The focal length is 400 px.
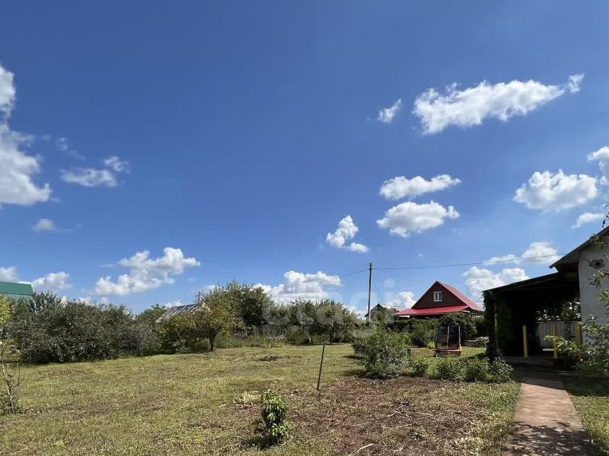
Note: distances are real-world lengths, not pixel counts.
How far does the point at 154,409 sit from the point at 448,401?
5377 millimetres

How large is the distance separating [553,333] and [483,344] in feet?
32.2

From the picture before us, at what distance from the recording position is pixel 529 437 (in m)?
5.16

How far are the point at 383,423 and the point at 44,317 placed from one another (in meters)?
14.8

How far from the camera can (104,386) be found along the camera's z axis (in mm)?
9926

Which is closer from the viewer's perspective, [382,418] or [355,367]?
[382,418]

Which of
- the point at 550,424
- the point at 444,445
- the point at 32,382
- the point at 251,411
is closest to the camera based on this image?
the point at 444,445

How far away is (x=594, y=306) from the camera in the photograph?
10824mm

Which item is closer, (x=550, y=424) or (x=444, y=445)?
(x=444, y=445)

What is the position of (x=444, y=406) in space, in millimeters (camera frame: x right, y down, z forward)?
(2481, 3157, 6864)

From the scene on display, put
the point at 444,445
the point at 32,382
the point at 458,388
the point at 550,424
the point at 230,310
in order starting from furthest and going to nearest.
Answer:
the point at 230,310, the point at 32,382, the point at 458,388, the point at 550,424, the point at 444,445

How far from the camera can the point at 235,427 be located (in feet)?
19.6

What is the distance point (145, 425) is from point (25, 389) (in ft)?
17.1

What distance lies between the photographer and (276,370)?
1223 centimetres

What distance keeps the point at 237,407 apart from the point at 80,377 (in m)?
6.63

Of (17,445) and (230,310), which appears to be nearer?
(17,445)

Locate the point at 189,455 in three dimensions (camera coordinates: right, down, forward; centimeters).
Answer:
(-136, 273, 484)

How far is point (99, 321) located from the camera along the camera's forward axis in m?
16.3

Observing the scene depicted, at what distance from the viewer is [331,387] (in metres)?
9.03

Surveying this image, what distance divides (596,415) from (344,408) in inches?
162

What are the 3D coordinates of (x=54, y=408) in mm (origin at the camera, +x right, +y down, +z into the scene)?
(-4572, 3326, 7599)

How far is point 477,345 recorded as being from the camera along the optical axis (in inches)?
923

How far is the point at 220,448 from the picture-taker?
5.07m
